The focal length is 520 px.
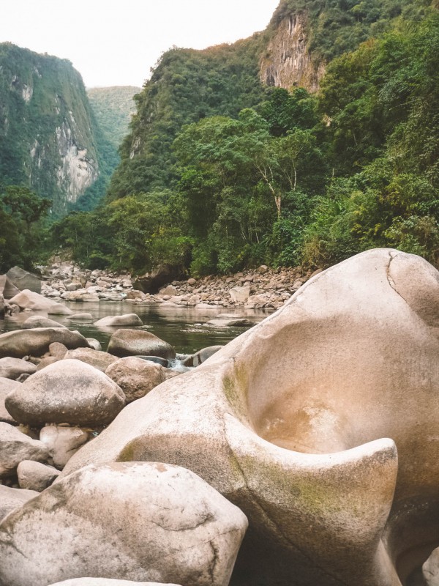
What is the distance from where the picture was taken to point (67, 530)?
2.29 meters

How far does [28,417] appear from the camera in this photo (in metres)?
4.98

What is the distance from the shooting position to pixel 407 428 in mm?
3574

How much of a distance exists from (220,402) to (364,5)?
208ft

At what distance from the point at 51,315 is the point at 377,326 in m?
17.2

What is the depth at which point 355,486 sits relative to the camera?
98.8 inches

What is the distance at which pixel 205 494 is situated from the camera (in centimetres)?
245

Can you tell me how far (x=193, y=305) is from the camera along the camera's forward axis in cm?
2577

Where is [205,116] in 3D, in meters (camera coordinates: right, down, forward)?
(-1.85, -22.96, 66.94)

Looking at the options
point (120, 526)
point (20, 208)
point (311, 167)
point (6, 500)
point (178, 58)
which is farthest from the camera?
point (178, 58)

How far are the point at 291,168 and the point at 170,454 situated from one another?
28.4 metres

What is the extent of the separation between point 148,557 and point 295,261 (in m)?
24.5

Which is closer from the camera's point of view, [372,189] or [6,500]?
[6,500]

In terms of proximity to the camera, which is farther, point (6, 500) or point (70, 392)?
point (70, 392)

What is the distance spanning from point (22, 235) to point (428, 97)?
111 ft

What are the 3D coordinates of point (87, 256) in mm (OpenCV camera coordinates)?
(-14101, -3945, 55000)

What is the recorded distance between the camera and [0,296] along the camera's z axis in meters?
18.9

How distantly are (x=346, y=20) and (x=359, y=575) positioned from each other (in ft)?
215

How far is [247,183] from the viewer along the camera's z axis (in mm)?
30656

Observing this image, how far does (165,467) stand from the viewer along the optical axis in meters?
2.52

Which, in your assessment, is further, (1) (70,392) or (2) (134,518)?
(1) (70,392)

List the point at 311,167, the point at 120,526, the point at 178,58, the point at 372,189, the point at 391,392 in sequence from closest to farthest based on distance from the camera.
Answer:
the point at 120,526 → the point at 391,392 → the point at 372,189 → the point at 311,167 → the point at 178,58

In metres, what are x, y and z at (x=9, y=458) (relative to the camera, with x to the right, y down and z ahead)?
(-1.66, 1.31, 4.07)
